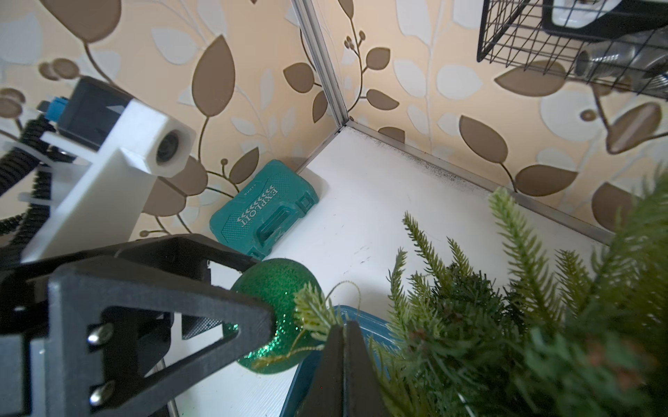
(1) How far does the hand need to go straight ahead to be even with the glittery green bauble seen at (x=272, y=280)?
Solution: 3.0 cm
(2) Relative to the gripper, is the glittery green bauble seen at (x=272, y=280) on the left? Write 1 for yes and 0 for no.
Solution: 1
